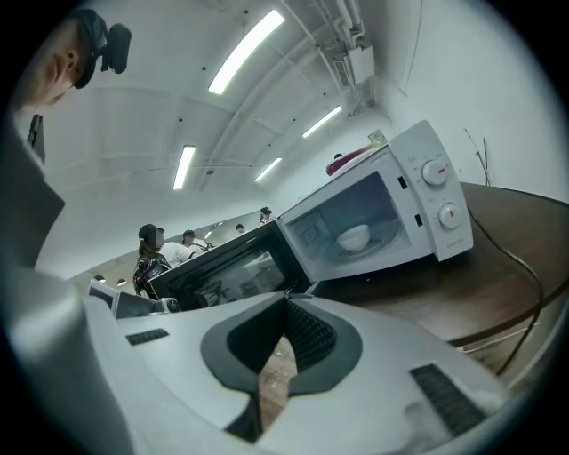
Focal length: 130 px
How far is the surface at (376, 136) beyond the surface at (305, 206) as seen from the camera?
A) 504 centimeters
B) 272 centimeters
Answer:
B
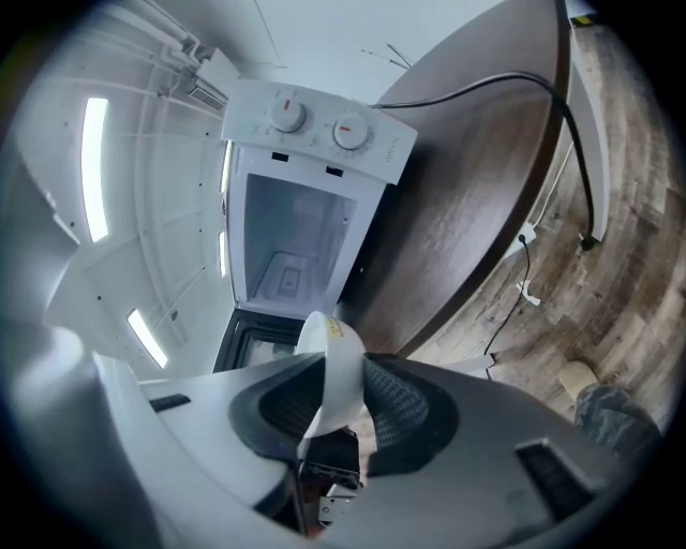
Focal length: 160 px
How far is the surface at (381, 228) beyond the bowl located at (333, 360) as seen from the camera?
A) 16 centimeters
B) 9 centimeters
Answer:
A
